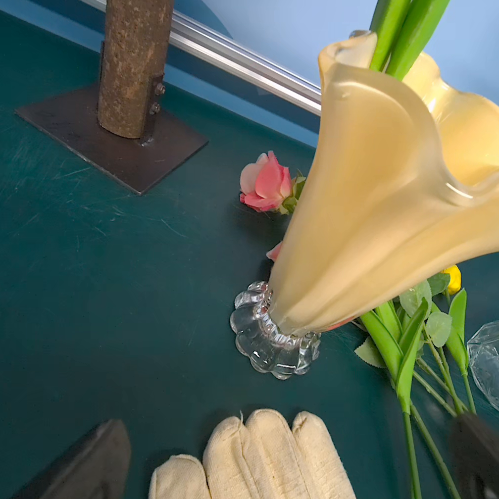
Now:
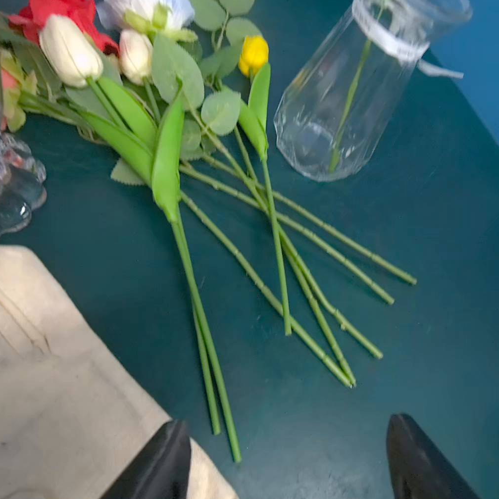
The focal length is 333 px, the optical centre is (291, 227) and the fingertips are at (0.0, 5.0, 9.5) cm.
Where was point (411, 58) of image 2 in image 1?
out of view
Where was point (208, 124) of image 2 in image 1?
[431, 337]
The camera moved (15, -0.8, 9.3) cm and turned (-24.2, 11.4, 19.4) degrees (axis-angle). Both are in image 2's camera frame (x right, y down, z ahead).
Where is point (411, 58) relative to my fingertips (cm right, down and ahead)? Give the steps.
Same point in image 1: out of view, so can't triangulate
Depth ≈ 25.2 cm
Right of the camera ≈ 9.2 cm
Down from the camera ≈ -12.0 cm
From the fingertips = (right, down, depth) - fingertips = (9.2, -12.0, 25.2) - (0.0, 5.0, 9.5) = (9.2, -17.0, 15.7) cm
Between the fingers? no
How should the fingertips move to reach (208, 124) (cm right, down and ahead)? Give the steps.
Same point in image 1: (431, 337)
Lens distortion: small
Without the rotation = (431, 337) rotated by (24.2, -11.4, -19.4) degrees = (359, 155)
Shift in x = 359 - 208 = 151 px
Pixels from centre = 359 - 291 = 68 px
Depth = (focal length · move right - pixels from centre · move ahead) / shift = (333 · 15 - 68 · 9.3) / 151 = (4995 - 632.4) / 151 = 4362.6 / 151 = 28.9 cm
Right of the camera ≈ -7.2 cm
Down from the camera ≈ -8.4 cm
From the fingertips = (right, down, depth) - fingertips = (-7.2, -8.4, 28.9) - (0.0, 5.0, 9.5) = (-7.2, -13.4, 19.4) cm
Between the fingers? no
